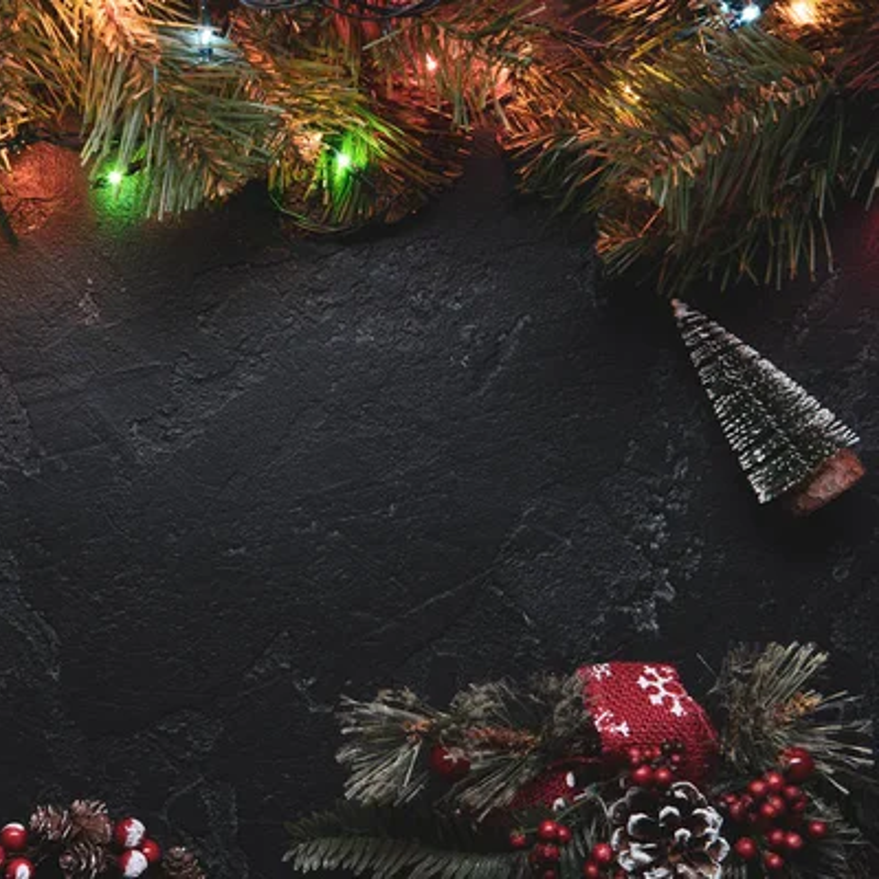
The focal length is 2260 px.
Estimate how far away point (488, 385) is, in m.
1.100
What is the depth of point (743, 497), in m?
1.077
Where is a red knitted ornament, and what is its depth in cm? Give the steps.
Position in the image: (649, 713)
Opposite edges: (579, 669), (713, 757)
Span in pixels = √((713 - 579)² + (757 - 669)²) = 160 px
Real span ≈ 7.0 cm
Depth = focal length × real span / span in pixels = 2260 × 7.0 / 160 = 98.9 cm
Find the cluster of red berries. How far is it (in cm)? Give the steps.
Position in the image: (774, 814)
Opposite edges: (761, 864), (798, 748)
Span in pixels = √((798 - 761)² + (864 - 748)²) = 122 px
Real span ≈ 5.1 cm
Depth = focal length × real span / span in pixels = 2260 × 5.1 / 122 = 94.5 cm
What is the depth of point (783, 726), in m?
0.962
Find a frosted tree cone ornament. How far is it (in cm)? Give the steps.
Position in the image: (770, 420)
Opposite edges: (673, 302), (836, 497)
Span in pixels = √((836 - 673)² + (497 - 302)²) = 254 px
Real span ≈ 11.8 cm
Depth = focal length × real span / span in pixels = 2260 × 11.8 / 254 = 105.0 cm
